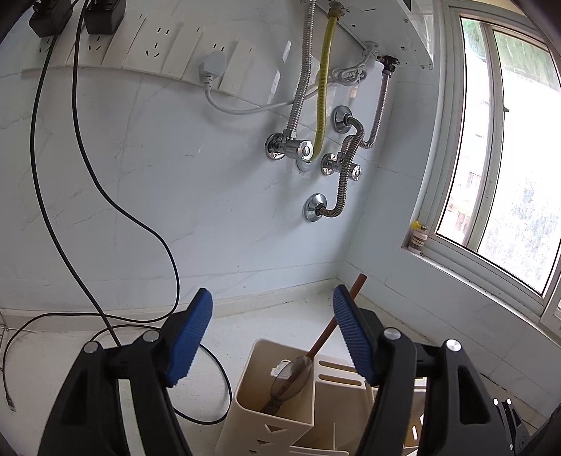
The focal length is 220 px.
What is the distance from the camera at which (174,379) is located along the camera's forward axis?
57 millimetres

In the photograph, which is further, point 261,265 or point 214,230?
point 261,265

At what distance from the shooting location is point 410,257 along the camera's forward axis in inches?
20.35

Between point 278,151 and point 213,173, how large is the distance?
111mm

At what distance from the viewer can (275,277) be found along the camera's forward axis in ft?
1.646

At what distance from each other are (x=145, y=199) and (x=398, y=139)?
629 mm

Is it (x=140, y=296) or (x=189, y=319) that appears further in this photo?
(x=140, y=296)

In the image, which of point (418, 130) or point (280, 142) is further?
point (418, 130)

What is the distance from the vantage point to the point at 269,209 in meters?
0.415

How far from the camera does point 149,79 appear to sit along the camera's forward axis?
0.204m

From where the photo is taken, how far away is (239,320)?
43.4 cm

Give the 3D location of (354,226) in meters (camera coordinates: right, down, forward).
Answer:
(0.221, -0.004, 0.639)

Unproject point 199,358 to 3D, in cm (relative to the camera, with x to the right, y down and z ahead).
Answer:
(-13.2, 21.3, 30.4)

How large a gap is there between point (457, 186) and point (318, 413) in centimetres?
66.1

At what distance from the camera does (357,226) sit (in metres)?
0.643

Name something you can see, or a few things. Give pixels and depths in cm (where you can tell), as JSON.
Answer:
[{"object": "table", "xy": [59, 360]}, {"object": "beige utensil holder", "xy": [273, 425], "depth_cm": 10.9}, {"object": "brown-handled ladle", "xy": [315, 350], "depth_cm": 17.4}]

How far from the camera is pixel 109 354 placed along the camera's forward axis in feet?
0.186

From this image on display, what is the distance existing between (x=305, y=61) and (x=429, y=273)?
1.796 ft
